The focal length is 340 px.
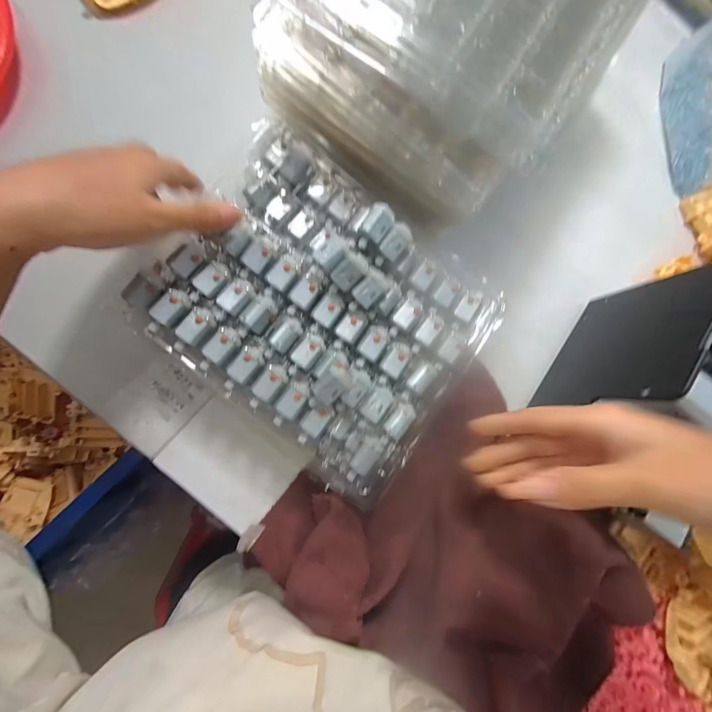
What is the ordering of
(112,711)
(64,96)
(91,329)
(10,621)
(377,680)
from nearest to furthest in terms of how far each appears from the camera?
(112,711) → (10,621) → (377,680) → (91,329) → (64,96)

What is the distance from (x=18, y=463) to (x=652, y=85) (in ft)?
3.062

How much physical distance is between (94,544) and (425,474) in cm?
62.0

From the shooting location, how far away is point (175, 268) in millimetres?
247

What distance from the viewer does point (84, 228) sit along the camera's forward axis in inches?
7.25

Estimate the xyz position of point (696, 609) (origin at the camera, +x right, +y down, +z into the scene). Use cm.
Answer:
(31.1, 23.2, 31.4)

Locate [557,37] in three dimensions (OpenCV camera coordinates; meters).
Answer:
(0.137, -0.216, 0.233)

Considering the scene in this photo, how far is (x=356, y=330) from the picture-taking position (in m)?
0.265

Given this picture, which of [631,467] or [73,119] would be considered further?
[73,119]

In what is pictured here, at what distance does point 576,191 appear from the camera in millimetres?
385

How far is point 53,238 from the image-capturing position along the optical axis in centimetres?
17.8

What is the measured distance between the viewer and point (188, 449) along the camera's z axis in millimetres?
298

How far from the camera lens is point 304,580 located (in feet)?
0.916

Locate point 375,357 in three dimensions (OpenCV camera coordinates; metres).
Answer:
(0.015, 0.001, 0.264)

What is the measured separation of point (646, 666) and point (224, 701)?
0.387 meters

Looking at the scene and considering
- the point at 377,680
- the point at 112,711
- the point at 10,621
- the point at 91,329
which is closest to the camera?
the point at 112,711

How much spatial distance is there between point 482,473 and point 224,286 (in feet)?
0.754

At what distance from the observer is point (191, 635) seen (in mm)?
215

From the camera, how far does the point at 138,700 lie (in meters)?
0.167

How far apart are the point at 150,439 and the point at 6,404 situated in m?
0.350

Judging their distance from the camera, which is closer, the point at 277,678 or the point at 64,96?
the point at 277,678

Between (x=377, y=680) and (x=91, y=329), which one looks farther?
(x=91, y=329)

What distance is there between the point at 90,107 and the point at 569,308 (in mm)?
561
